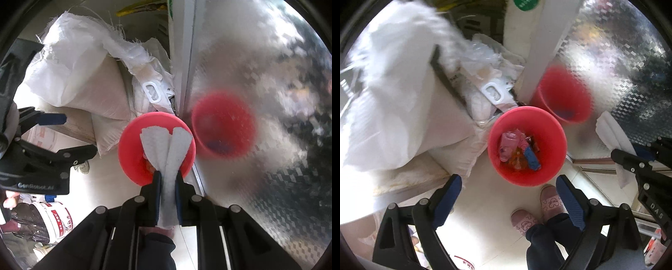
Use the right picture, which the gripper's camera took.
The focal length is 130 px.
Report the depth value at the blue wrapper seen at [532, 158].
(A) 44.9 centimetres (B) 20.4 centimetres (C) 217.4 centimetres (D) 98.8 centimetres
A
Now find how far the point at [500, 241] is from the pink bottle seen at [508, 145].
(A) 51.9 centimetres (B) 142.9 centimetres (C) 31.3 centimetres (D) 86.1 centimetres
A
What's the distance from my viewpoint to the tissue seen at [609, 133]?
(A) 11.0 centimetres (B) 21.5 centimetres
A
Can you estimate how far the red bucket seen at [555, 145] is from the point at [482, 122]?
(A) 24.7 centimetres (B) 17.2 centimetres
A
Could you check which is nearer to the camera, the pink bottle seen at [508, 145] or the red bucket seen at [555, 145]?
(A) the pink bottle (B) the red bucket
B
